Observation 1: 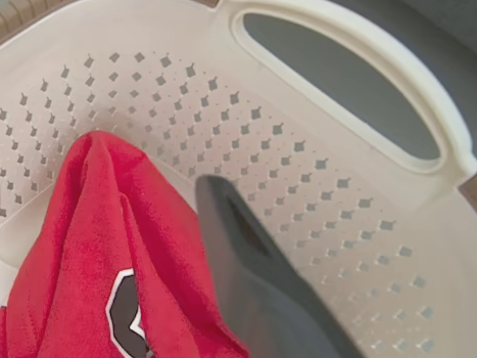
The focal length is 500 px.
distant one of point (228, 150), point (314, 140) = Point (228, 150)
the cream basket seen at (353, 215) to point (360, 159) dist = 3 centimetres
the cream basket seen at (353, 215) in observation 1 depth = 25 centimetres
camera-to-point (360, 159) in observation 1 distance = 23 centimetres
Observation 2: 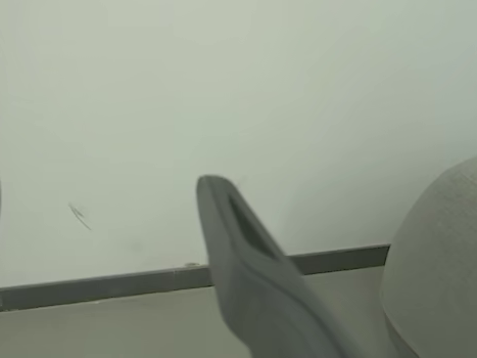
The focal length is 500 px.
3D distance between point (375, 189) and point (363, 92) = 20 centimetres
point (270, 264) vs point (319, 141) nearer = Point (270, 264)
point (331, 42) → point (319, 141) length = 17 centimetres
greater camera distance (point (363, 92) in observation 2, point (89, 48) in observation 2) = Point (363, 92) in observation 2
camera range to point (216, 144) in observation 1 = 29 centimetres
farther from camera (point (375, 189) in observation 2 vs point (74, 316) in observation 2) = Point (375, 189) in observation 2
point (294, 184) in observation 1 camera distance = 27 centimetres
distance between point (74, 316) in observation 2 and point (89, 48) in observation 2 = 47 centimetres
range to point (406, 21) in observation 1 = 49 centimetres
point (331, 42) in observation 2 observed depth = 82 centimetres
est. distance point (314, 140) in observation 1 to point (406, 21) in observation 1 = 30 centimetres
